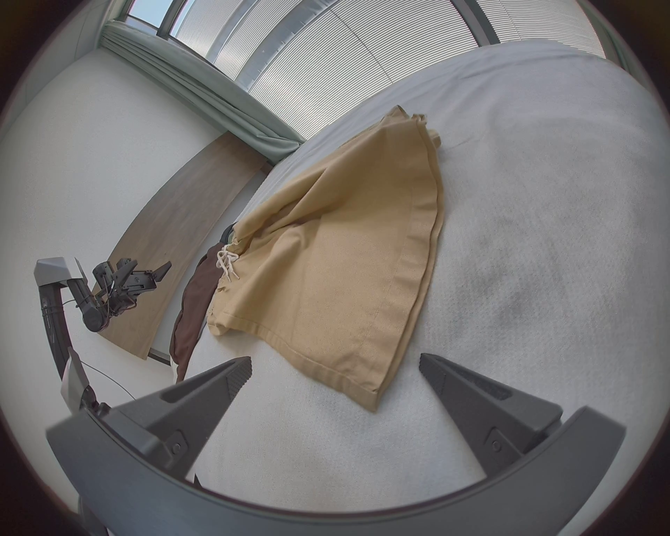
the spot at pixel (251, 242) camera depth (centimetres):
35
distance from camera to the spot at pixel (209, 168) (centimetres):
92
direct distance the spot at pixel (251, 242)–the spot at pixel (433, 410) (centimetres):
38
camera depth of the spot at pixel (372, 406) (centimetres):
8
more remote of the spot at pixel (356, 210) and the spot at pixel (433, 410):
spot at pixel (356, 210)
